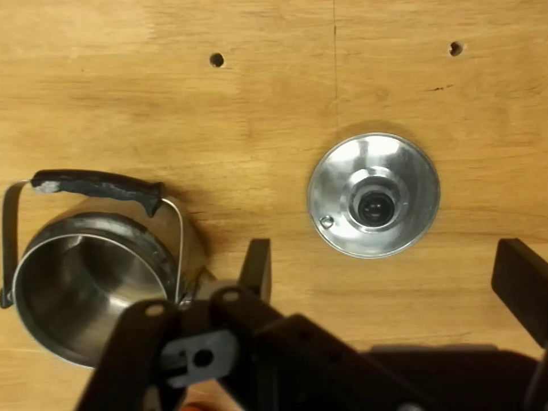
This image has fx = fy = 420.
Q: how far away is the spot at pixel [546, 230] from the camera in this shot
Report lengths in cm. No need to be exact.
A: about 30 centimetres
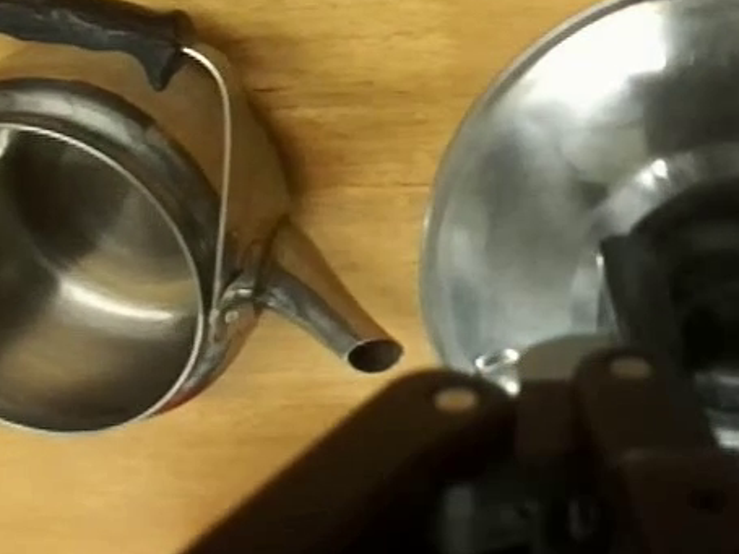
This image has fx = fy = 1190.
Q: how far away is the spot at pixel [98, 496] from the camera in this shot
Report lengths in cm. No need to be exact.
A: about 48 centimetres
